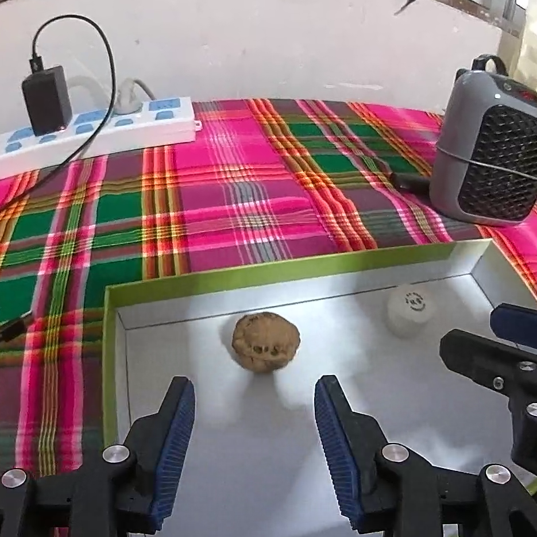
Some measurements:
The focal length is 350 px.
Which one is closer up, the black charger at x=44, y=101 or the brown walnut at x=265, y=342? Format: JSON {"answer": "brown walnut"}
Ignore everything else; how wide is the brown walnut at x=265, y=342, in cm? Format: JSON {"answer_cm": 3.1}
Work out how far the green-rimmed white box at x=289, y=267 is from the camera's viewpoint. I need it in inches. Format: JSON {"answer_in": 6.9}
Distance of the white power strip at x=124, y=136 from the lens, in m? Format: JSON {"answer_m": 0.301}
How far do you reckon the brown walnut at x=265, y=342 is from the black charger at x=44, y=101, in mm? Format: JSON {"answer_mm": 316}
